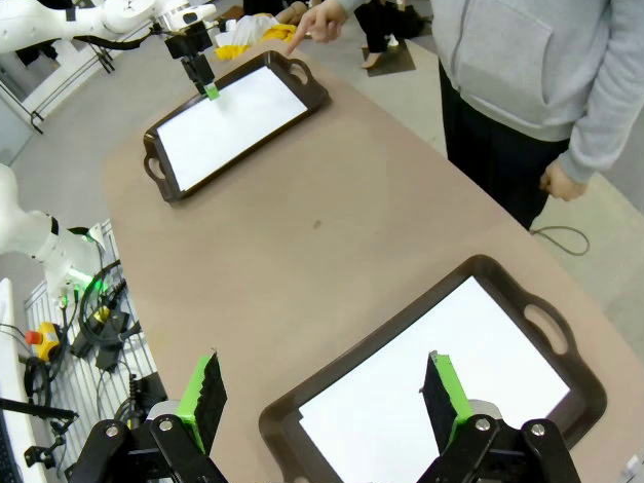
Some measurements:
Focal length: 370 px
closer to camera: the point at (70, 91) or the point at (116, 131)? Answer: Of the point at (70, 91) and the point at (116, 131), the one in front from the camera's view is the point at (116, 131).
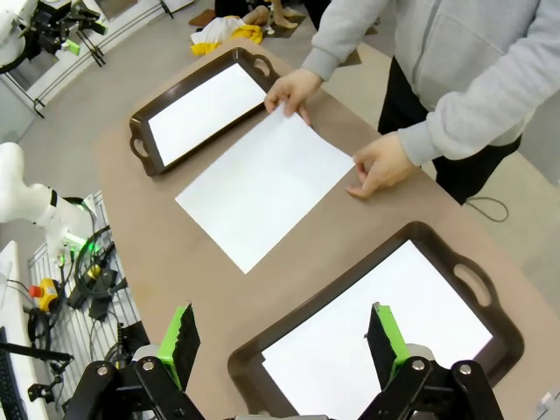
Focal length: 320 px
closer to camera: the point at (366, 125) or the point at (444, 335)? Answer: Of the point at (366, 125) and the point at (444, 335), the one in front from the camera's view is the point at (444, 335).
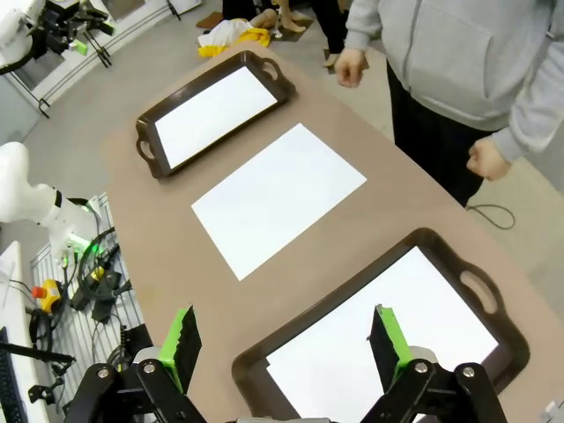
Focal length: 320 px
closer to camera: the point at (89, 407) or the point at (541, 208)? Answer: Of the point at (89, 407) and the point at (541, 208), the one in front from the camera's view is the point at (89, 407).
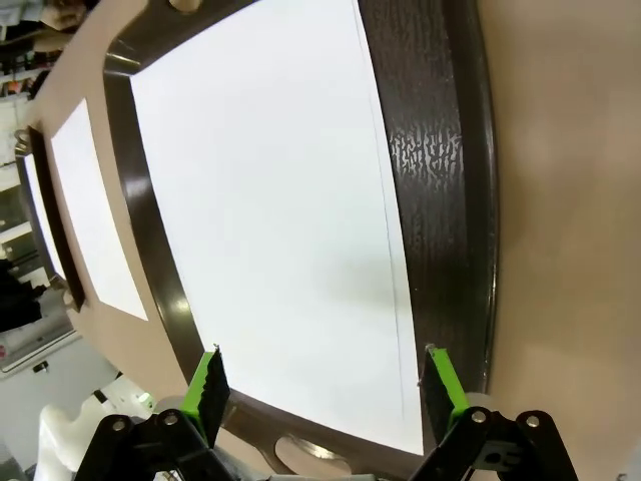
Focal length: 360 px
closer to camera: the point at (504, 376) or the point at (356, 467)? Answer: Of the point at (504, 376) and the point at (356, 467), the one in front from the camera's view is the point at (504, 376).
